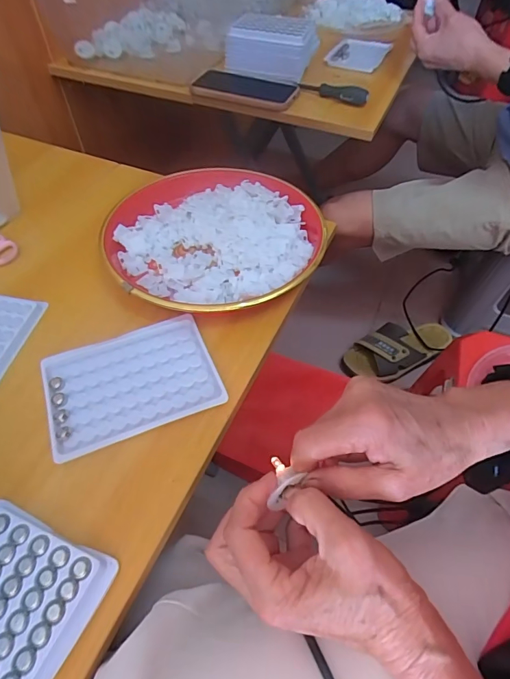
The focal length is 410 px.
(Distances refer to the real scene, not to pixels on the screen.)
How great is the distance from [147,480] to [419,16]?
0.760m

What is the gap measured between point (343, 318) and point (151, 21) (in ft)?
2.371

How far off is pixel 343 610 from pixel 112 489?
0.542 ft

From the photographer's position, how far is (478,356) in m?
0.624

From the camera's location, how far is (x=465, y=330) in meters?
0.976

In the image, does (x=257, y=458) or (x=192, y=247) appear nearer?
(x=192, y=247)

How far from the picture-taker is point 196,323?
359mm

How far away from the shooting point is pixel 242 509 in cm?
22.8

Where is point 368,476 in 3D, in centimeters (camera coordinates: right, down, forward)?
(6.6, 7.9, 23.8)

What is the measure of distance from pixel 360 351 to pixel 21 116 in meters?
0.789

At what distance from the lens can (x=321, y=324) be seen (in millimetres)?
1027

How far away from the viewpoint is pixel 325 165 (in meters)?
1.114

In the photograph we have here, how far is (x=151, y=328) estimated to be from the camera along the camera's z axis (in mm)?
357

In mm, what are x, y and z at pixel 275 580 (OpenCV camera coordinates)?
(10, 122, 207)

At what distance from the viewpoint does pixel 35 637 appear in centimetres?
22.0

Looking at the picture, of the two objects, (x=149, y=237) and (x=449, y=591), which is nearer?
(x=449, y=591)

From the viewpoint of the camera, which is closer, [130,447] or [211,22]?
[130,447]

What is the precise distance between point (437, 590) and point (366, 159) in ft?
3.467

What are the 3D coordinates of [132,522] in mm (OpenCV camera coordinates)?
(-80, 120, 269)

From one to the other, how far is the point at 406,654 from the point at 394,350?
28.87 inches

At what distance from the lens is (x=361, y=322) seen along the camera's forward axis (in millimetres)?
1034

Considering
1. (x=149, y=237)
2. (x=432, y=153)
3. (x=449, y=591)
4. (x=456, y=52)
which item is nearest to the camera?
(x=449, y=591)

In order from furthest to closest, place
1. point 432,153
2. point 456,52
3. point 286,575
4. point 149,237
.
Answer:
1. point 432,153
2. point 456,52
3. point 149,237
4. point 286,575
